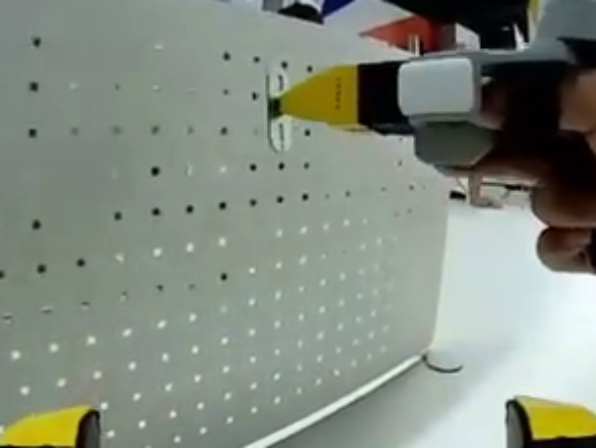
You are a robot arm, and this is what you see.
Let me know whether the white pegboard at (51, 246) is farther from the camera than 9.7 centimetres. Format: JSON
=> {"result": true}
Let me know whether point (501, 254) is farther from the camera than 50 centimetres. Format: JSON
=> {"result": true}
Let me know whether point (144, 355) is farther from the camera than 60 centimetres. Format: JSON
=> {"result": false}
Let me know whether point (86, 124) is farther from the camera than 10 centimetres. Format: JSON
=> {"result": true}
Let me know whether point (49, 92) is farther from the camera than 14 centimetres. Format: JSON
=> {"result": true}
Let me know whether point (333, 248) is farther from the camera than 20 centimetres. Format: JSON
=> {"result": true}
